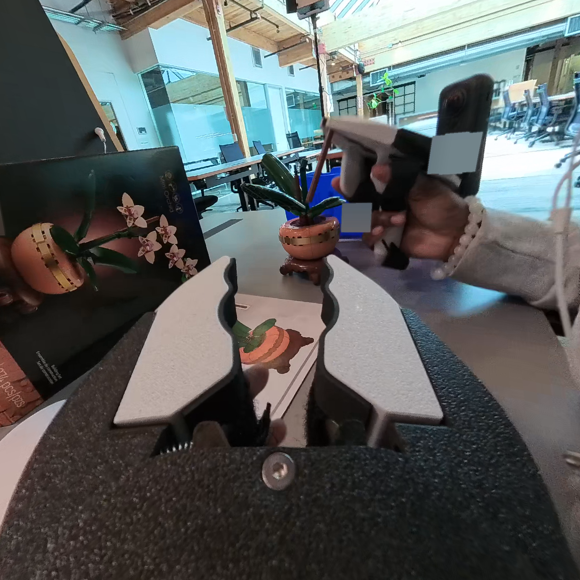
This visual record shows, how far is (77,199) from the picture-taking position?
0.243 m

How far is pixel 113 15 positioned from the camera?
12.769ft

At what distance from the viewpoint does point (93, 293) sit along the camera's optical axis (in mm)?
266

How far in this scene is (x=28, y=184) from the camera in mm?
212

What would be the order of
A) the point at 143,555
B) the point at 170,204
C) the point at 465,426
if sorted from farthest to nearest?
1. the point at 170,204
2. the point at 465,426
3. the point at 143,555

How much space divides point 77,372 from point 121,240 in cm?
13.5

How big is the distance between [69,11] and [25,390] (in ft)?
18.647

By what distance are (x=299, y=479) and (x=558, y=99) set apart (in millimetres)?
6814

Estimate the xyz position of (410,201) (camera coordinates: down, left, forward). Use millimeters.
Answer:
(-83, -110, 257)

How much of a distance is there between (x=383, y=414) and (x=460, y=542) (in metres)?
0.023

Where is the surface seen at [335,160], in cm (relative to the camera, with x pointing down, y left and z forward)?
(-96.4, -33.4, 203.4)

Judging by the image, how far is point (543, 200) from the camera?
8.369ft

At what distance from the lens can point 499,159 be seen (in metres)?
4.455

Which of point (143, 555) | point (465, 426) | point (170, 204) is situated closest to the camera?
point (143, 555)

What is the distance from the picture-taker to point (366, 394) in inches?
2.69

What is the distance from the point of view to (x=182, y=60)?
456.9 centimetres

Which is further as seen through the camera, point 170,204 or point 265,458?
point 170,204

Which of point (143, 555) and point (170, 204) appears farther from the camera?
point (170, 204)

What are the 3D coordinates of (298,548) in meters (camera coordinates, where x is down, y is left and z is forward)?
(0.038, -0.001, 0.043)

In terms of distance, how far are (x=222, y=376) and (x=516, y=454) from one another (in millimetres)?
64

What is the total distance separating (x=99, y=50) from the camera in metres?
3.947
